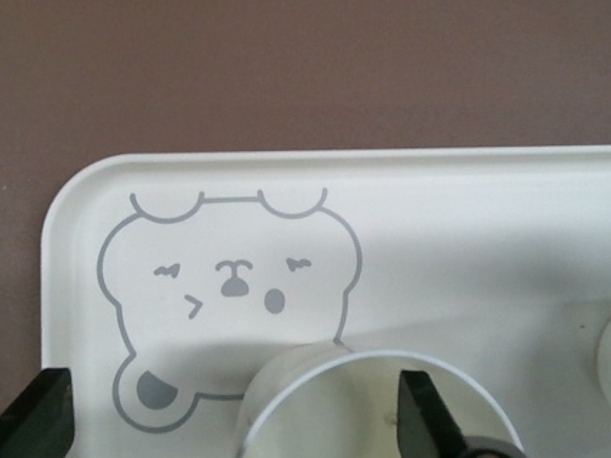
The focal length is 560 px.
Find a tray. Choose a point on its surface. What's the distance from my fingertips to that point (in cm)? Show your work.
Where the fingertips would meet: at (235, 400), depth ≈ 16.4 cm
Tray: at (491, 263), depth ≈ 23.2 cm
Forward = object depth − fingertip depth = 23.2 − 16.4 = 6.8 cm
Right of the fingertips ≈ 10.3 cm
Down from the fingertips ≈ -3.2 cm
Straight-line distance = √(forward² + right² + down²) = √(6.8² + 10.3² + (-3.2)²) = 12.8 cm
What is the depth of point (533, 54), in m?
0.25
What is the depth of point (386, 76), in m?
0.24
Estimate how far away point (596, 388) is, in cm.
23.2
